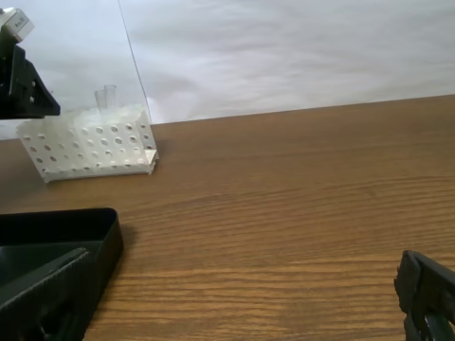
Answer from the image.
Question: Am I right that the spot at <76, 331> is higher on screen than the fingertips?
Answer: no

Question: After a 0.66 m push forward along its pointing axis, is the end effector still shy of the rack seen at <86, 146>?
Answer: no

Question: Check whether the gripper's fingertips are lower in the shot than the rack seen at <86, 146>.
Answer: yes

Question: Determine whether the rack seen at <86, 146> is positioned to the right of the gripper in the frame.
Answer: no

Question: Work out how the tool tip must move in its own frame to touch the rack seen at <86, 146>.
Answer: 0.242 m left; 0.107 m down; 0.343 m forward

